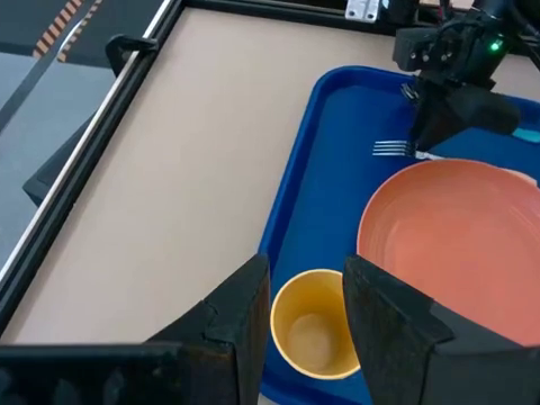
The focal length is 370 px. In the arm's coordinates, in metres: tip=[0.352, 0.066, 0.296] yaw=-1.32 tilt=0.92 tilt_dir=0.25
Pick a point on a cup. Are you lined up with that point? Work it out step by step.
Cup: pixel (313, 327)
Spot straight below the gripper: (289, 386)
Error right in the image ≈ 0.026 m
Error up in the image ≈ 0.054 m
Image right, in the arm's axes = (cos(yaw), sin(yaw)) = (cos(-1.32), sin(-1.32)) = (0.248, -0.969)
Image up, in the arm's axes = (-sin(yaw), cos(yaw)) = (0.969, 0.248)
Move = error right × image right + error up × image up = 0.026 × (0.248, -0.969) + 0.054 × (0.969, 0.248) = (0.059, -0.012) m
Target = tip + move = (0.352, 0.066) + (0.059, -0.012) = (0.411, 0.054) m
Length of the move = √(0.059² + (-0.012)²) = 0.060 m
Lined up (within 0.02 m)? 0.060 ≥ 0.02, so no
